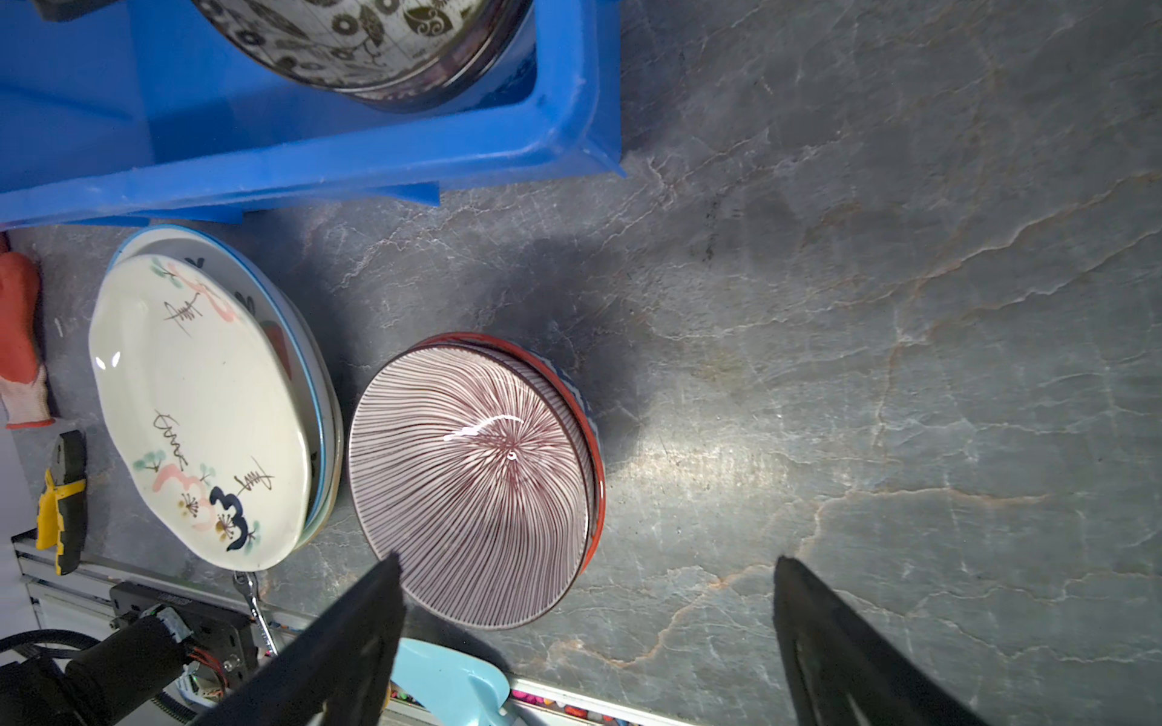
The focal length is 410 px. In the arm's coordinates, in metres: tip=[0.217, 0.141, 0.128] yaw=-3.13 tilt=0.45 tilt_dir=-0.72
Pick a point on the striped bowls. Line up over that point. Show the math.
Striped bowls: at (471, 478)
Going straight down, the gripper lands at: (661, 416)
Offset right in the picture ≈ -0.092 m
Offset up in the picture ≈ -0.032 m
Picture right, in the arm's axes = (cos(yaw), sin(yaw)) = (cos(-3.13), sin(-3.13)) = (-1.000, -0.012)
Picture up, in the arm's axes = (-sin(yaw), cos(yaw)) = (0.012, -1.000)
Move = offset right × picture right + offset up × picture up = -0.092 × (-1.000, -0.012) + (-0.032) × (0.012, -1.000) = (0.092, 0.033) m
Goal = tip + move = (0.217, 0.141) + (0.092, 0.033) = (0.309, 0.174) m
Distance to move = √(0.092² + 0.033²) = 0.098 m
Already lined up (within 0.02 m)? 0.098 ≥ 0.02, so no
